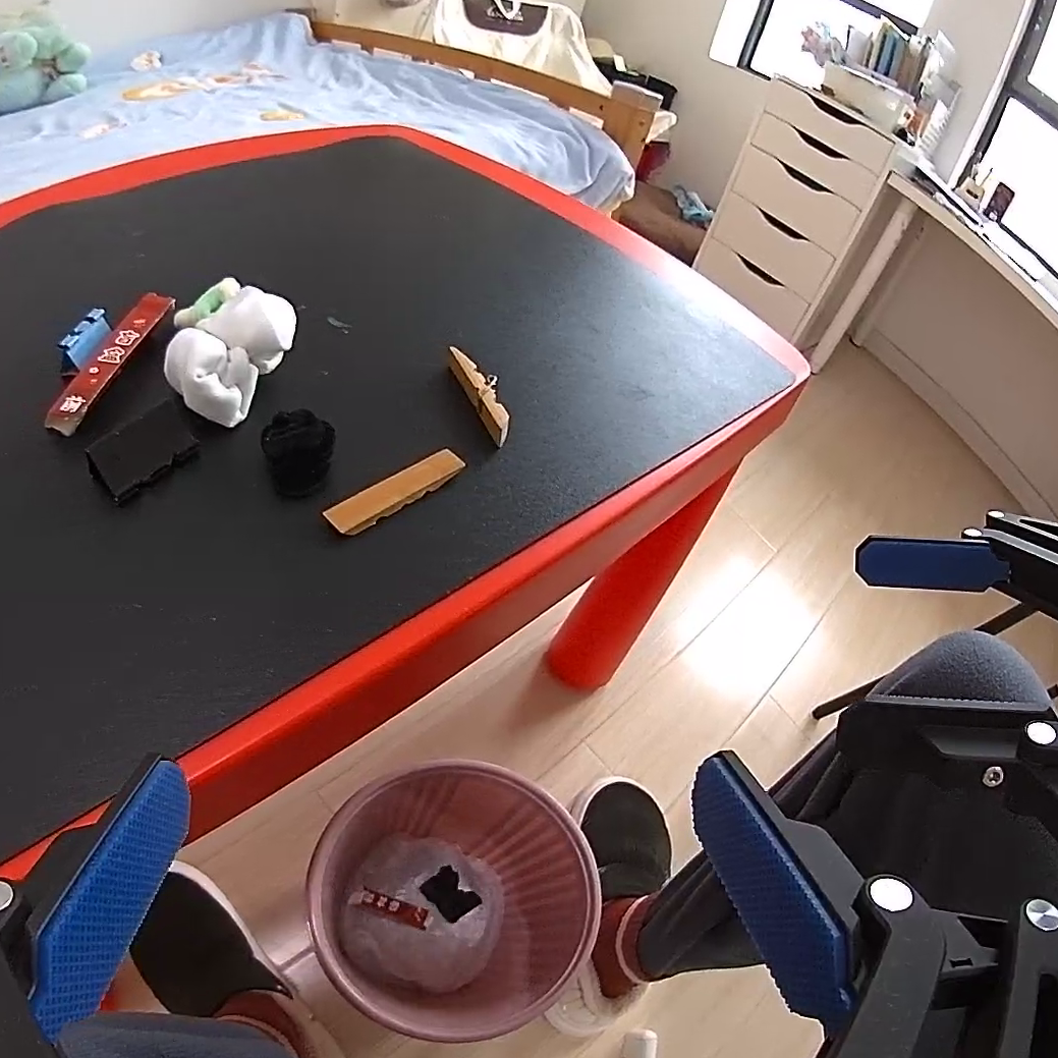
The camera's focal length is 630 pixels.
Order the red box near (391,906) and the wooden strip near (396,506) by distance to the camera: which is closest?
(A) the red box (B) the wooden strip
B
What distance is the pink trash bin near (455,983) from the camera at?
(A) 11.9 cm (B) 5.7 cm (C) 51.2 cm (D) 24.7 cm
C
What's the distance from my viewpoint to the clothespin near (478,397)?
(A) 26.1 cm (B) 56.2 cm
A
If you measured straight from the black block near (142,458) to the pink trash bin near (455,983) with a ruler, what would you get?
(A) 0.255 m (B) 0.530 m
B
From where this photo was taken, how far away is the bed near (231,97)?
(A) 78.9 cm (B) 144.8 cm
A
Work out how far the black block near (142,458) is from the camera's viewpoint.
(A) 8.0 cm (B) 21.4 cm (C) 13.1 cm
B
